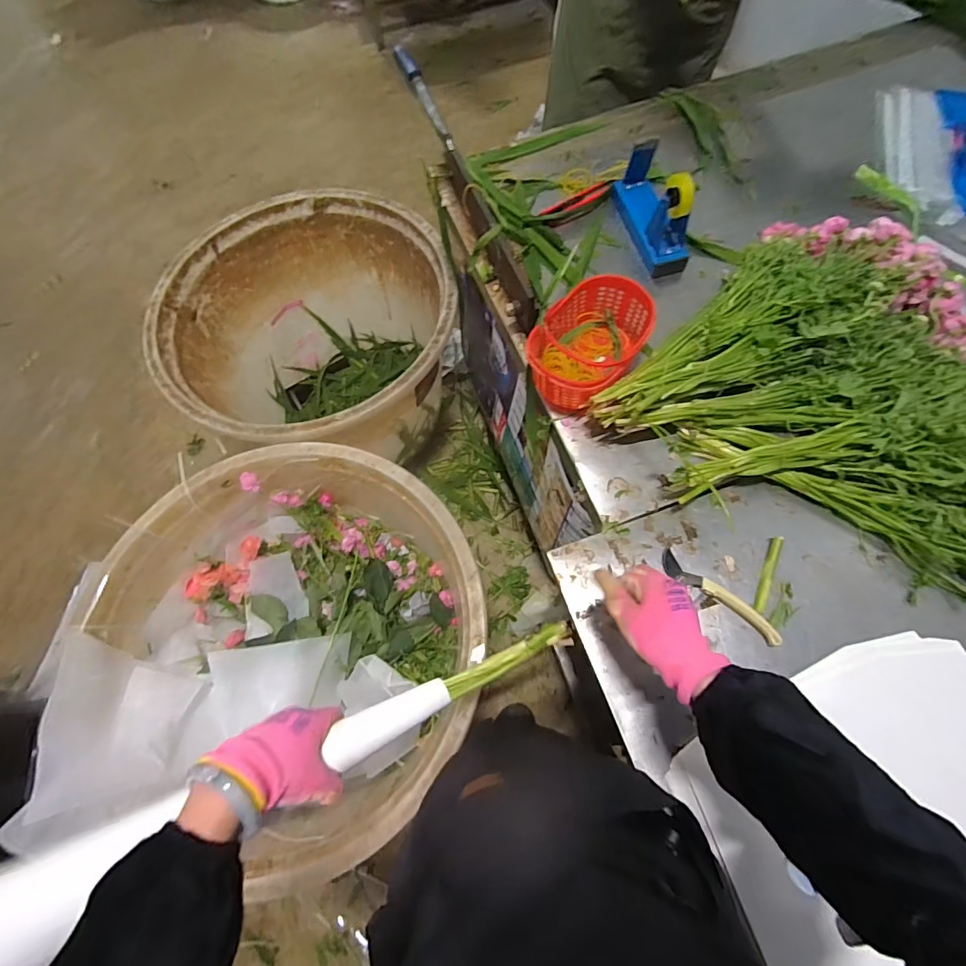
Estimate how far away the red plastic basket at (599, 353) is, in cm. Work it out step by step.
Endpoints: (535, 387), (646, 289)
Physical span ≈ 22.2 cm
Apparent span = sqrt((646 - 535)^2 + (387 - 289)^2) = 148 px
Focal length ≈ 470 px
Distance = focal length * physical span / apparent span = 470 * 22.2 / 148 = 70.5 cm
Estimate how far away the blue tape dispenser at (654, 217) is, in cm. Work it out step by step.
Endpoints: (633, 148), (687, 263)
Physical span ≈ 21.2 cm
Apparent span = sqrt((687 - 633)^2 + (263 - 148)^2) = 127 px
Distance = focal length * physical span / apparent span = 470 * 21.2 / 127 = 78.5 cm
